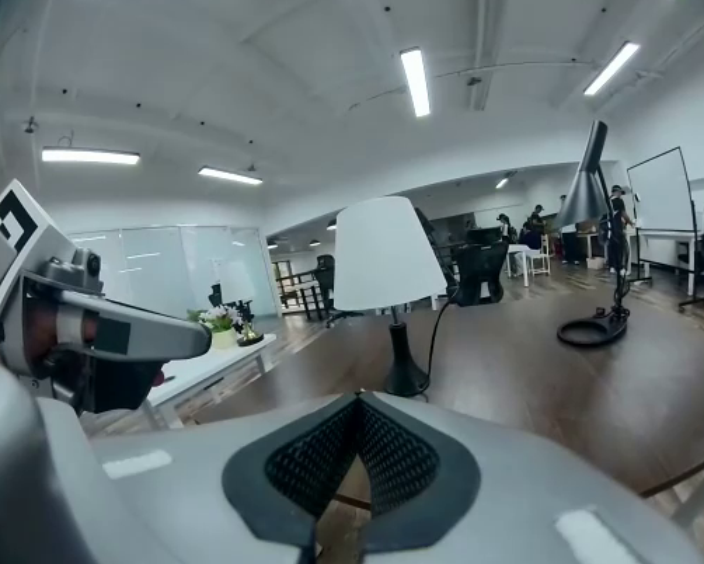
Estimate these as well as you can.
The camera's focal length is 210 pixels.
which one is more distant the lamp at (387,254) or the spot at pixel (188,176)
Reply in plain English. Of the lamp at (387,254) and the spot at pixel (188,176), the camera is farther from the spot at pixel (188,176).
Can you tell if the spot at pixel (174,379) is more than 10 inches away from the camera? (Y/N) Y
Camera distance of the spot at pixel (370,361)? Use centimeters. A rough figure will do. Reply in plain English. The distance between the lens and the spot at pixel (370,361) is 54 centimeters.
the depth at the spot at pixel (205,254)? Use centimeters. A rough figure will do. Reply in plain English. The distance between the lens and the spot at pixel (205,254) is 372 centimeters.
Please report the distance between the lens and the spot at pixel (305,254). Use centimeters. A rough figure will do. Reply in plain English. The spot at pixel (305,254) appears at a camera distance of 530 centimeters.
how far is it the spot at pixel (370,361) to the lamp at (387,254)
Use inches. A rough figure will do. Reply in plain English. The direct distance between the spot at pixel (370,361) and the lamp at (387,254) works out to 13 inches.
